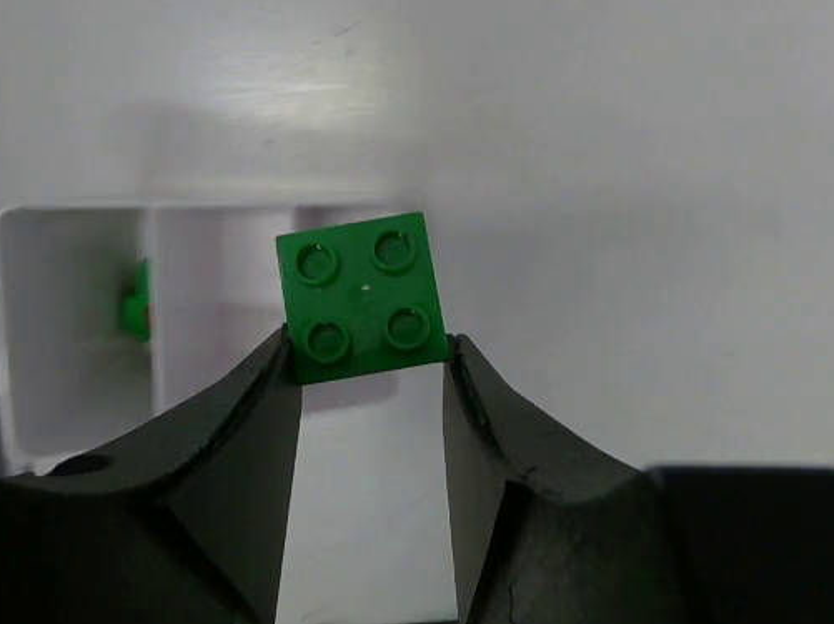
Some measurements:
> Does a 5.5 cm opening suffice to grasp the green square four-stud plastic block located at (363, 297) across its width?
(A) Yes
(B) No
(A)
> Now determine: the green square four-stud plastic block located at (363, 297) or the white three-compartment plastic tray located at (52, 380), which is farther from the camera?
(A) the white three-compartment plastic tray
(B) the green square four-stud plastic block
(A)
